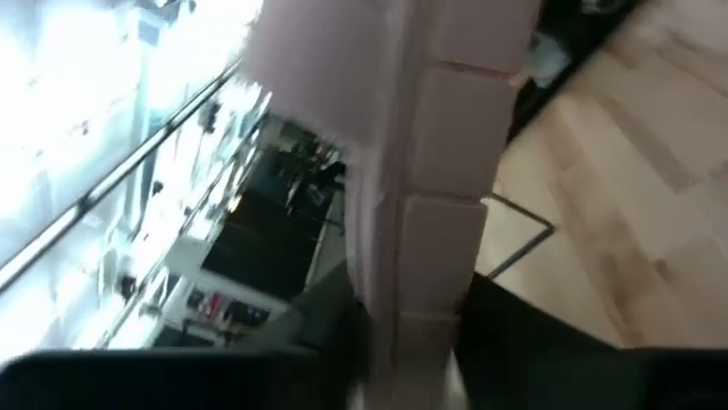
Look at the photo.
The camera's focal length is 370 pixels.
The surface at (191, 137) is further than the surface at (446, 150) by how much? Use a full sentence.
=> The front-to-back separation from the surface at (446, 150) back to the surface at (191, 137) is 15.2ft.
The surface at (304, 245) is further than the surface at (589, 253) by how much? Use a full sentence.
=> The front-to-back separation from the surface at (589, 253) back to the surface at (304, 245) is 16.7ft.
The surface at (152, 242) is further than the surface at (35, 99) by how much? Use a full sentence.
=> The front-to-back separation from the surface at (35, 99) back to the surface at (152, 242) is 6.2ft.
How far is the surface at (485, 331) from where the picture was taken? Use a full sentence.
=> Seen from the camera, the surface at (485, 331) lies at a depth of 0.2ft.
